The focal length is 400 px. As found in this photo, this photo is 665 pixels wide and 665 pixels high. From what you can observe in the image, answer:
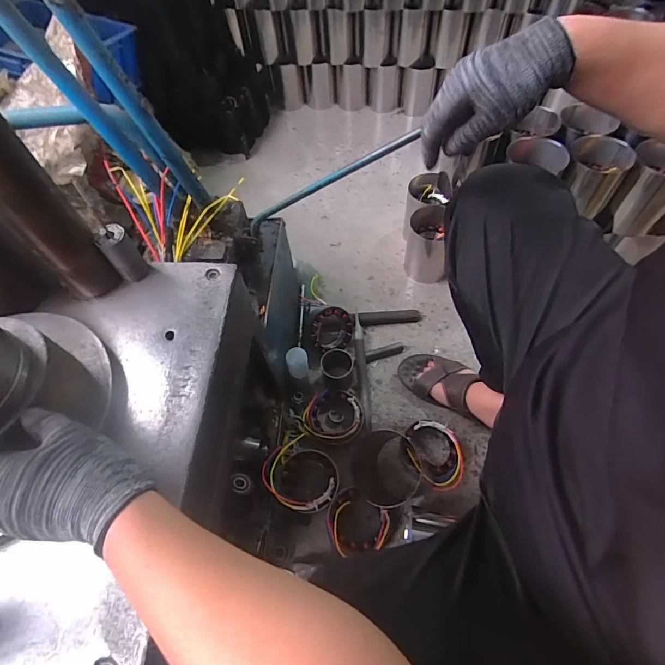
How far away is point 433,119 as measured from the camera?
426 millimetres

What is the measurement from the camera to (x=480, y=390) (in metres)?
0.802

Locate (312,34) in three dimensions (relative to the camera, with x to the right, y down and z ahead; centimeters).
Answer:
(-6.6, -99.6, 134.4)

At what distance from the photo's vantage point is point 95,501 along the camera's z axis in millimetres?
309

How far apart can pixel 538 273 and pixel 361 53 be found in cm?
124.2

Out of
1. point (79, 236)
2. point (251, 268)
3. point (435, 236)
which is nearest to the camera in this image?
point (79, 236)

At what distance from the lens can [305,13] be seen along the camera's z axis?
129.3 cm

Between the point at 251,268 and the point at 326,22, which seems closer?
the point at 251,268

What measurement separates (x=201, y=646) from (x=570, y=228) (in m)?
0.568

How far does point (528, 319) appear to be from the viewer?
520 millimetres

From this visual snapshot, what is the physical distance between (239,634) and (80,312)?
439mm

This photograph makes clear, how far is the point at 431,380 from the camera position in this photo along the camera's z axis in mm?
882

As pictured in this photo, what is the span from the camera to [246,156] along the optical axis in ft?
4.631

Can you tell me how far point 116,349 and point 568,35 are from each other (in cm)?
57.2

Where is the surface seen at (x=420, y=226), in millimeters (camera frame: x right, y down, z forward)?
(228, -275, 1044)

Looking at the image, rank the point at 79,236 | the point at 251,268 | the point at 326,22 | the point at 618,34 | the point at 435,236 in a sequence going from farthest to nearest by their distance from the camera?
the point at 326,22 → the point at 435,236 → the point at 251,268 → the point at 79,236 → the point at 618,34

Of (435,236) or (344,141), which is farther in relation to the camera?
(344,141)

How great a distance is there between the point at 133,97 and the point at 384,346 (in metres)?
0.681

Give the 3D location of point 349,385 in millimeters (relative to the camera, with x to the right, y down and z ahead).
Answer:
(38, 121, 928)

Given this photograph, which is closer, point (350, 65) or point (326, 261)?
point (326, 261)

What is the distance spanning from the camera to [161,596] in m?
0.274

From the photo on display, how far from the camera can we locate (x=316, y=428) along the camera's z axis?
2.755 feet

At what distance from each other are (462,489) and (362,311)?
1.512ft
